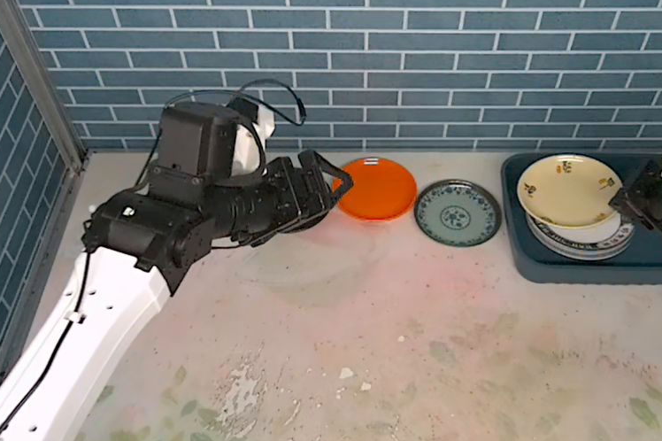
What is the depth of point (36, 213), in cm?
115.9
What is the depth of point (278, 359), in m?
0.971
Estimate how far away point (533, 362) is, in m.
0.970
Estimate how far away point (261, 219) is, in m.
0.648
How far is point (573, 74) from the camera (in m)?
1.143
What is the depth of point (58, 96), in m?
1.181
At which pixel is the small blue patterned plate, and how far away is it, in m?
(451, 212), 1.153 m
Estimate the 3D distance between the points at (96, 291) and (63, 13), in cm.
75.1
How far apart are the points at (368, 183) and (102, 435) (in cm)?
59.9
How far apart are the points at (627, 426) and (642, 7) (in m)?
0.650
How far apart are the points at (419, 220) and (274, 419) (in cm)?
41.8
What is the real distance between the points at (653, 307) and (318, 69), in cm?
68.1
